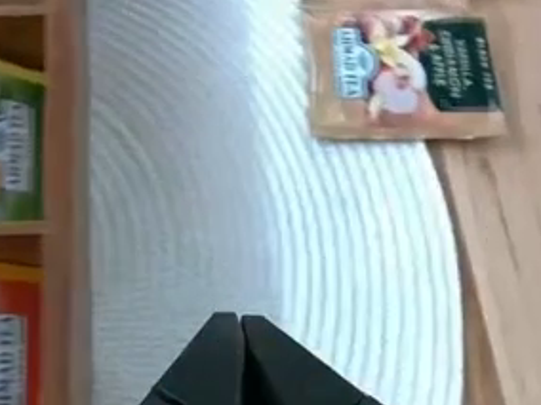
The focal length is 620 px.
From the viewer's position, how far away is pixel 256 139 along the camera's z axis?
0.802ft

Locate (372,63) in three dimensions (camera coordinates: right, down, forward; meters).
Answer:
(0.040, -0.056, 0.261)

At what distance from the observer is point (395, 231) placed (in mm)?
236

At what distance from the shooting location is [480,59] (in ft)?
0.88

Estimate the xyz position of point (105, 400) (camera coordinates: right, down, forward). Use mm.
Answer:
(-55, 66, 196)

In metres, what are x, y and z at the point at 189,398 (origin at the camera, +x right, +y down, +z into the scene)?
(-0.010, 0.023, 0.071)

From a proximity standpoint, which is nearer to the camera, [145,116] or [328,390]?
[328,390]

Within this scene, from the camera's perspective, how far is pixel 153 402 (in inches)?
2.74

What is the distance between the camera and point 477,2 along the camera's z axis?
11.49 inches

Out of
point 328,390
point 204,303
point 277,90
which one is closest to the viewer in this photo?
point 328,390

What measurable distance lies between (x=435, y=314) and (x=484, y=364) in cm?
2.3

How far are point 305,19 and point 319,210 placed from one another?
0.09 meters

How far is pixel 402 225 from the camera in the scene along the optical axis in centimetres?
23.8

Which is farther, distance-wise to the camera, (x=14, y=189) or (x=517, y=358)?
(x=517, y=358)

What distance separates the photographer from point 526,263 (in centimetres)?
24.1

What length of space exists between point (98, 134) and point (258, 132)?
0.06m

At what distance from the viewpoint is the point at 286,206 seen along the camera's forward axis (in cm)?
23.4

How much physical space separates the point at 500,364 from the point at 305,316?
0.226 ft

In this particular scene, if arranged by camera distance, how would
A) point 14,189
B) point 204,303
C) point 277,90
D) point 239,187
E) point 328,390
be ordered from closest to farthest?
point 328,390
point 14,189
point 204,303
point 239,187
point 277,90

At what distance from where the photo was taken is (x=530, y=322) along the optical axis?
23.1cm

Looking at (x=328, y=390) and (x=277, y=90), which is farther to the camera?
(x=277, y=90)

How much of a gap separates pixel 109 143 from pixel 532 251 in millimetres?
165

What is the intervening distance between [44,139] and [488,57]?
0.18 metres
